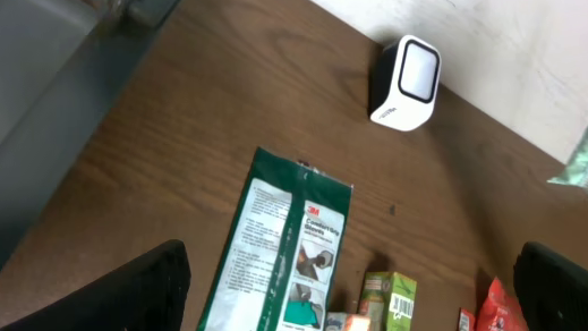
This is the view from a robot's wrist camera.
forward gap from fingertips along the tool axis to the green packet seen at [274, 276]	0.211 metres
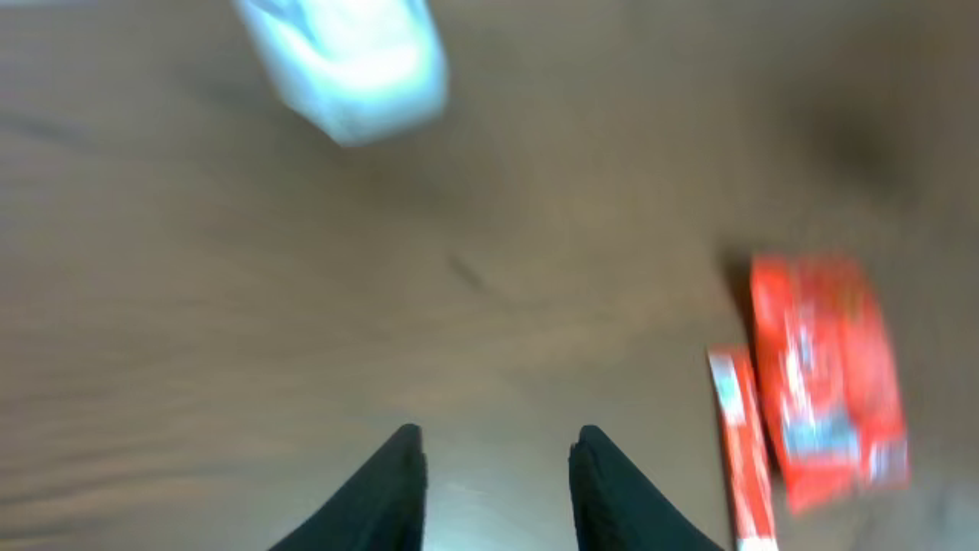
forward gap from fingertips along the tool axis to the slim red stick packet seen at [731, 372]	0.217 metres
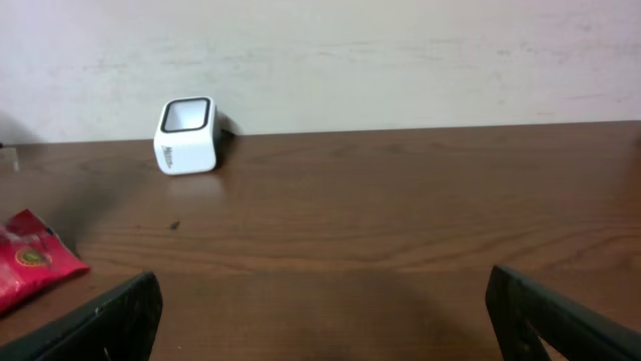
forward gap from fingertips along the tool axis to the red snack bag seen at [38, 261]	0.178 metres
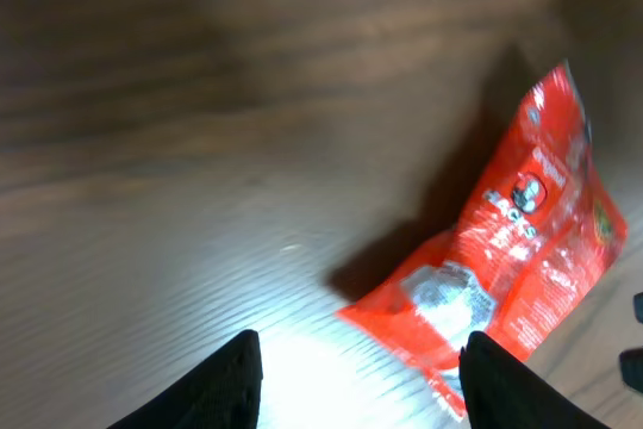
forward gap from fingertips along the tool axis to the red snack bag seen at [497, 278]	0.072 metres
